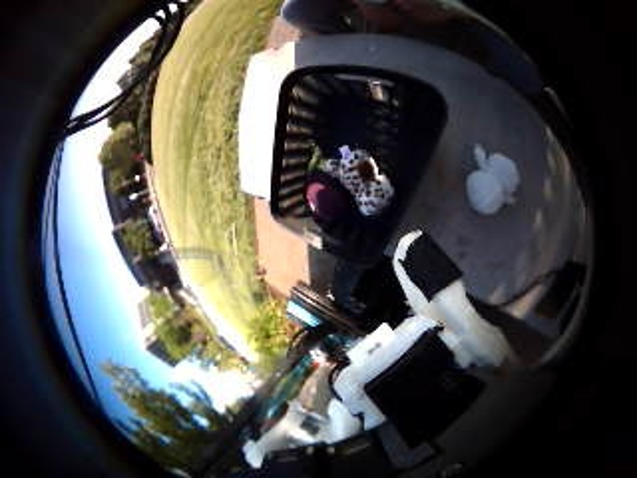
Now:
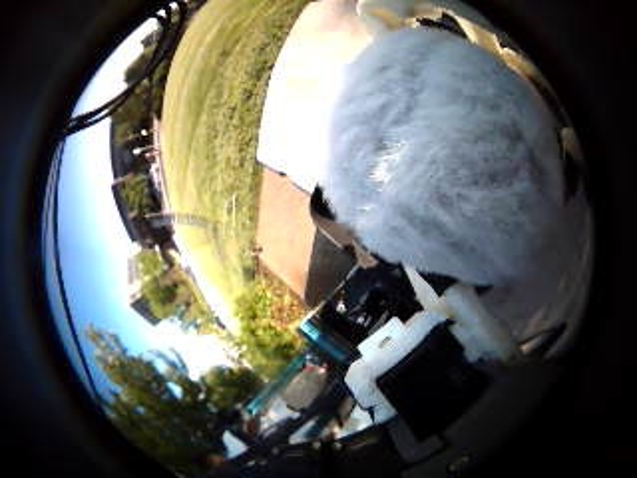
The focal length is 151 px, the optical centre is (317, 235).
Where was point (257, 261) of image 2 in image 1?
[264, 284]
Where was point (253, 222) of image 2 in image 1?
[254, 247]
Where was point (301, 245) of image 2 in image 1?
[299, 260]
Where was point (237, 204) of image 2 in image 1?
[237, 233]
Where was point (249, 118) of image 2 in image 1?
[235, 155]
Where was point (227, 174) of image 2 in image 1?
[224, 207]
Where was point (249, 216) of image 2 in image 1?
[249, 242]
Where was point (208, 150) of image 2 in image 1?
[203, 188]
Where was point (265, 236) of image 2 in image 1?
[266, 258]
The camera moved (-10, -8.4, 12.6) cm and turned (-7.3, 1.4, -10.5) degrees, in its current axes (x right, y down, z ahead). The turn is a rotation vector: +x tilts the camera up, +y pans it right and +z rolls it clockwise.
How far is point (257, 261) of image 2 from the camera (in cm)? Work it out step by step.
In image 1: (264, 284)
Lens distortion: small
Without the rotation = (264, 284) rotated by (7.3, -1.4, 10.5) degrees = (255, 253)
Disparity in y = 253 - 261 = -8 px, too small to triangulate
Depth by eye ~ 216.0 cm
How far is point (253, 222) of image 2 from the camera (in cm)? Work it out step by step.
In image 1: (254, 247)
Lens distortion: small
Without the rotation = (254, 247) rotated by (7.3, -1.4, 10.5) degrees = (250, 216)
Disparity in y = 216 - 222 = -6 px, too small to triangulate
Depth by eye ~ 170.9 cm
